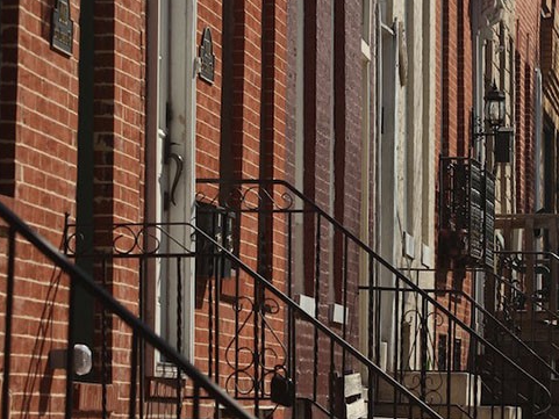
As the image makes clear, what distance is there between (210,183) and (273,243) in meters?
1.26

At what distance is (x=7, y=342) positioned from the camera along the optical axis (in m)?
6.05

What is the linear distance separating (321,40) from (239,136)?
219cm

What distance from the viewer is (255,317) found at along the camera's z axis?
888cm

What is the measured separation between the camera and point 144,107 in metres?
9.21

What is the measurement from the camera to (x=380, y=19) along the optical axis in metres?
15.6

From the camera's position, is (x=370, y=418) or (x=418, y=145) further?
(x=418, y=145)

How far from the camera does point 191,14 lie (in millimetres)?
9898

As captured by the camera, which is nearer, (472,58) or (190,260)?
(190,260)

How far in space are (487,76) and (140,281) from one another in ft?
46.1

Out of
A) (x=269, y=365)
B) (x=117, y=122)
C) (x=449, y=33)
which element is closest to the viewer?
(x=117, y=122)

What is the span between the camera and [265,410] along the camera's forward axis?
10148mm

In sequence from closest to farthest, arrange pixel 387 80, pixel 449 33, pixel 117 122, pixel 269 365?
pixel 117 122
pixel 269 365
pixel 387 80
pixel 449 33

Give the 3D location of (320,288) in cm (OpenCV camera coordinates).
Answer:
(28, 54, 1254)

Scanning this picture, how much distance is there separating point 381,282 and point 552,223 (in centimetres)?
559

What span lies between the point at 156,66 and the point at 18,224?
386 cm

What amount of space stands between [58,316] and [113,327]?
22.4 inches

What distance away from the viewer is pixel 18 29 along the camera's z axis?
7.53 meters

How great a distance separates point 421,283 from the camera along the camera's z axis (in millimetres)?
17653

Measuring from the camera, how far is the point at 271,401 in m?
10.6

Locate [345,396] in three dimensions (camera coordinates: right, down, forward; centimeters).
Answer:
(45, 128, 1252)

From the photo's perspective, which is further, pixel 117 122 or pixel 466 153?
pixel 466 153

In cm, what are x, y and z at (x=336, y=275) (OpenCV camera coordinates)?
(42, 49, 1361)
